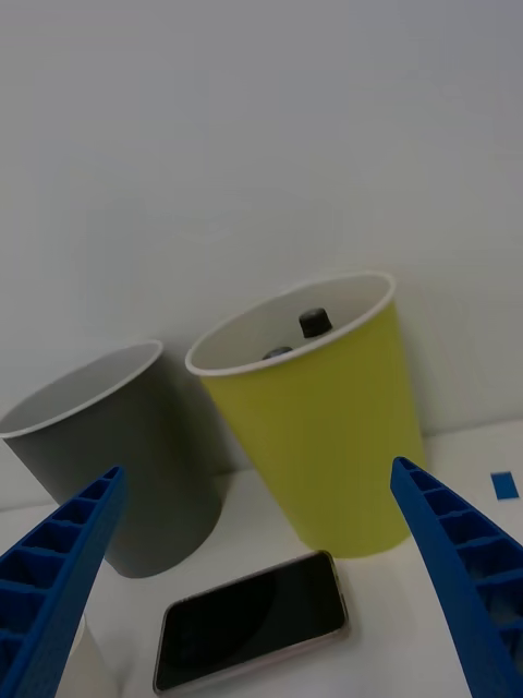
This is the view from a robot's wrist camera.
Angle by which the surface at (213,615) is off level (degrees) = 2°
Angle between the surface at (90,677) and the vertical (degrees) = 9°
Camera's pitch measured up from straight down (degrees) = 72°
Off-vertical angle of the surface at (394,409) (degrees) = 6°
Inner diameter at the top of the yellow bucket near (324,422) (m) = 0.190 m
